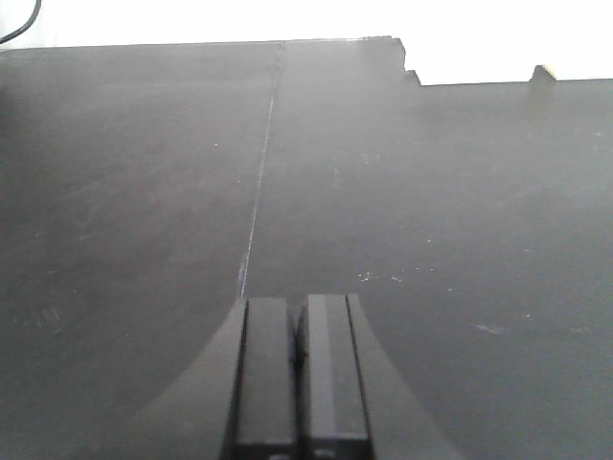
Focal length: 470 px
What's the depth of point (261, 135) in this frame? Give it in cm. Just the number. 48.8
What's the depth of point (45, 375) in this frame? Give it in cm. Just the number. 26.8
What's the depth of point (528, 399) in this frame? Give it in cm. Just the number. 24.3
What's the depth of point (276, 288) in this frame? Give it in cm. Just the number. 31.2
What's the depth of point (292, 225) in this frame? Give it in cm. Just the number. 36.6
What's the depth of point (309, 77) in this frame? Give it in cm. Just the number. 61.2
